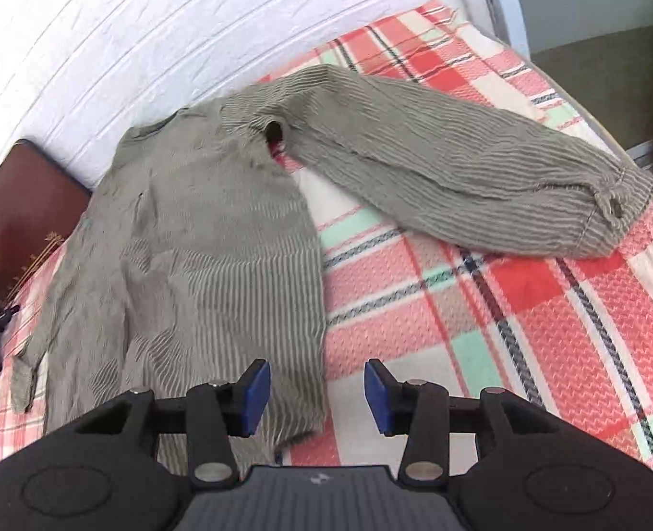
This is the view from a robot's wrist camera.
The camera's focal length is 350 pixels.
the point at [235, 56] to the point at [464, 333] straight line (centimetres): 51.3
measured depth of the point at [53, 230] (centimetres): 63.6
camera range to the point at [464, 333] (centimetres): 19.1
measured depth of the point at [235, 56] (centimetres): 48.2
the point at [356, 297] camera distance (centimetres): 23.8
